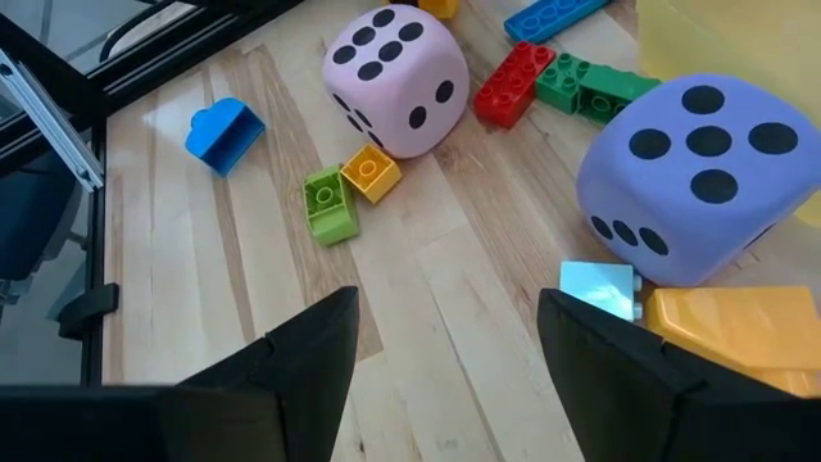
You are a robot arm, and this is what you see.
- the yellow block at x=372, y=172, width
[centimeters] Tell me briefly.
- The width of the yellow block at x=372, y=172 is 3.8 cm.
- Of the purple die at x=699, y=171 and the blue block at x=226, y=127, which sits deeper in the scene? Use a full sentence.
- Seen from the camera, of the purple die at x=699, y=171 and the blue block at x=226, y=127 the further one is the blue block.
- open gripper how much for the blue block at x=226, y=127, in centimeters? Tell me briefly.
- For the blue block at x=226, y=127, the width is 5.4 cm.
- If you measured from the camera, would the pink die at x=394, y=68 or the yellow block at x=372, y=172 be closer? Use a full sentence.
- Between the pink die at x=394, y=68 and the yellow block at x=372, y=172, the one that comes first in depth is the pink die.
